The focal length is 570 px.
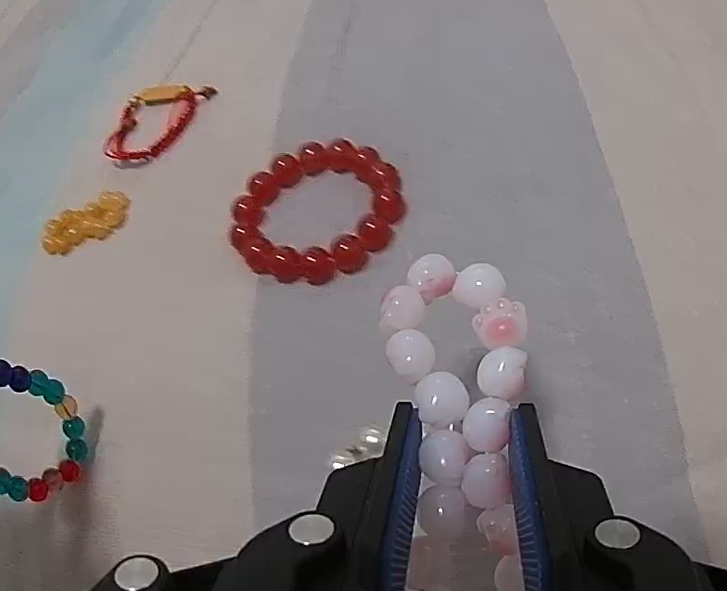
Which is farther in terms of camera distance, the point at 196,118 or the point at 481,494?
the point at 196,118

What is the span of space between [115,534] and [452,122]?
0.747 ft

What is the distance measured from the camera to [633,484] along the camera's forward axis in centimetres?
15.6

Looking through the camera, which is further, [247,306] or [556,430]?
[247,306]

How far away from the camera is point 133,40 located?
402 mm

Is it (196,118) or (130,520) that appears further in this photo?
(196,118)

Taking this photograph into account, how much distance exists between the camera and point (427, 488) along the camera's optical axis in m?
0.118

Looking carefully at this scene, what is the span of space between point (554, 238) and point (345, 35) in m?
0.188

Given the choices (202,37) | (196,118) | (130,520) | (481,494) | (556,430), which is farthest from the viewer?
(202,37)

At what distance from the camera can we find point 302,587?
0.072m

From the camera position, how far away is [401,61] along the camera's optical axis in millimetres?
282

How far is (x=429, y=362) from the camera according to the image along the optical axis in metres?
0.125

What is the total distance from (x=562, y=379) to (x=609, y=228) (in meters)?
0.064

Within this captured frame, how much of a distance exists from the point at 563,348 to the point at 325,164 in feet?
0.437

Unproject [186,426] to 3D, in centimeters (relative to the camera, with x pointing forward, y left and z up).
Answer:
(21.1, 7.0, -5.0)

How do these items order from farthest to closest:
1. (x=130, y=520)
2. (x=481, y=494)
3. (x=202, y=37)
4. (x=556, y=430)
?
1. (x=202, y=37)
2. (x=130, y=520)
3. (x=556, y=430)
4. (x=481, y=494)

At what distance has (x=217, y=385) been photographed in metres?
0.215

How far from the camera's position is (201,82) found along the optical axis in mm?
324

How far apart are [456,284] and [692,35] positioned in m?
0.226

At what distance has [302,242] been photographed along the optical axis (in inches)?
9.33

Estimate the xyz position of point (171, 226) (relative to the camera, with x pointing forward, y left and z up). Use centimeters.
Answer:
(26.3, 9.4, 3.2)

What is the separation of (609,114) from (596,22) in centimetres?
7.7

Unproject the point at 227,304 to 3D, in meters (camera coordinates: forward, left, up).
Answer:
(0.232, 0.057, -0.004)
